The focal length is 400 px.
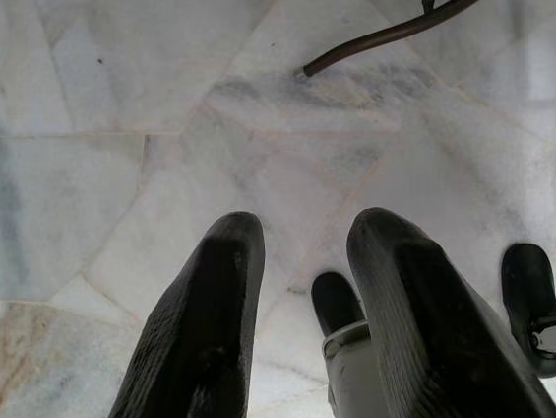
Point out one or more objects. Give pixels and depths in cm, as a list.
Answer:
- dark table leg [404, 28]: 57.0 cm

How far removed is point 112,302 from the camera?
0.73 meters

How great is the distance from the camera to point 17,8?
85.2 cm

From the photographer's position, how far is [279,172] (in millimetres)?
709

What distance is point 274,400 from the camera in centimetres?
66.9

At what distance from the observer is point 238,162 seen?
0.72 meters

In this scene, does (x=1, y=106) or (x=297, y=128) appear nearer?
(x=297, y=128)

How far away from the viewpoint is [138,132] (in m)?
0.76

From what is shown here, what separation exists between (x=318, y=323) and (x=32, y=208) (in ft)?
1.92

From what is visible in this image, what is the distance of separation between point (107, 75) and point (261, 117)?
333 millimetres

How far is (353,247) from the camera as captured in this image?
10.1 centimetres

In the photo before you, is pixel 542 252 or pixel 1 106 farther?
pixel 1 106

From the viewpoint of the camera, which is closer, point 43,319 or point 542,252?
point 542,252

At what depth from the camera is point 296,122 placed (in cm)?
71.4

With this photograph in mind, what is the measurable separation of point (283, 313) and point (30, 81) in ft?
2.30

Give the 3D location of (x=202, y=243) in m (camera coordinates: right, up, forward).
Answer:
(-0.016, -0.007, 0.085)

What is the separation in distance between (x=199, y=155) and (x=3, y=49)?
51.4 cm

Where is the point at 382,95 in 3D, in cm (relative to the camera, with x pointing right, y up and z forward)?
(18.3, 19.9, 69.8)
